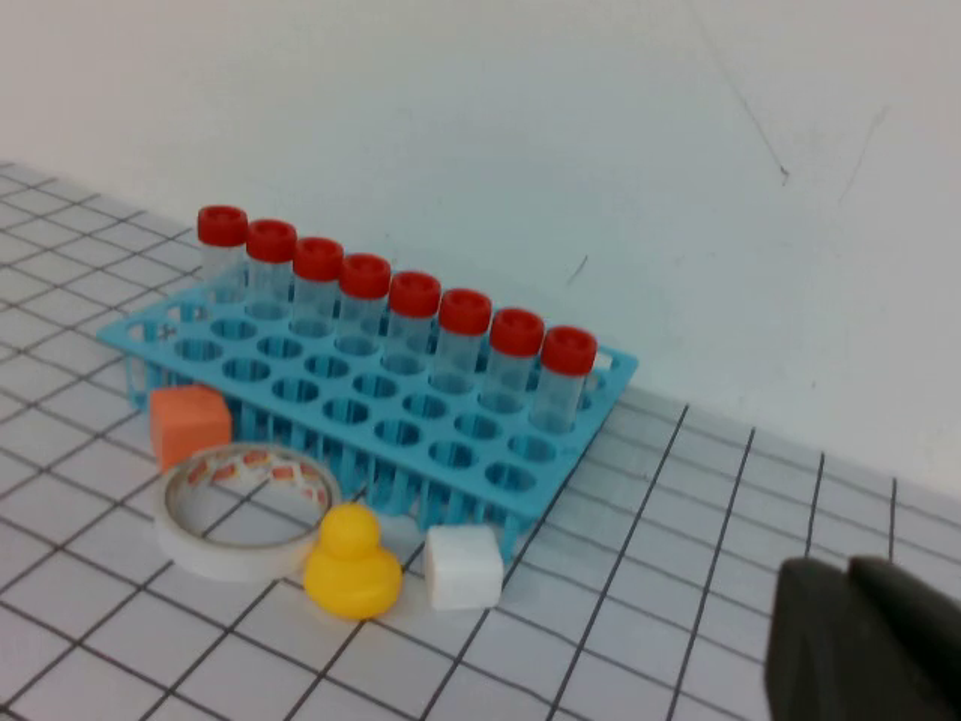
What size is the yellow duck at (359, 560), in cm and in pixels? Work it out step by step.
Actual size ≈ 4.5 cm
Endpoints: (338, 615), (375, 519)
Apparent size = sqrt((375 - 338)^2 + (615 - 519)^2) = 103 px
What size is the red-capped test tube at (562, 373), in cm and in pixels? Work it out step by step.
Actual size ≈ 5.7 cm
Endpoints: (548, 431), (574, 328)
Apparent size = sqrt((574 - 548)^2 + (431 - 328)^2) = 106 px
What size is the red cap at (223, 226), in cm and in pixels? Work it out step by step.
Actual size ≈ 2.6 cm
Endpoints: (197, 226), (247, 226)
Apparent size = 247 - 197 = 50 px
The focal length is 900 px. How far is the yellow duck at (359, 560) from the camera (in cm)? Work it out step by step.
Distance from the camera = focal length * actual size / apparent size = 900 * 4.5 / 103 = 39.3 cm
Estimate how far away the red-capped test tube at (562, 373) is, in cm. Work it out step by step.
Distance from the camera = focal length * actual size / apparent size = 900 * 5.7 / 106 = 48.4 cm
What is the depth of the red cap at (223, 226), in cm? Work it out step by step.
Distance from the camera = focal length * actual size / apparent size = 900 * 2.6 / 50 = 46.8 cm
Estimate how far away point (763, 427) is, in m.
0.610
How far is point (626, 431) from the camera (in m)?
0.580
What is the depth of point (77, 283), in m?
0.605
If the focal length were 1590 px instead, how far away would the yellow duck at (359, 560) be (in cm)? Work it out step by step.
Distance from the camera = focal length * actual size / apparent size = 1590 * 4.5 / 103 = 69.5 cm
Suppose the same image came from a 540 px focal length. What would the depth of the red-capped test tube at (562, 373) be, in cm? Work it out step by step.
Distance from the camera = focal length * actual size / apparent size = 540 * 5.7 / 106 = 29.0 cm
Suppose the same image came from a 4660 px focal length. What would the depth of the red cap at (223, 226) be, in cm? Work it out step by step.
Distance from the camera = focal length * actual size / apparent size = 4660 * 2.6 / 50 = 242.3 cm
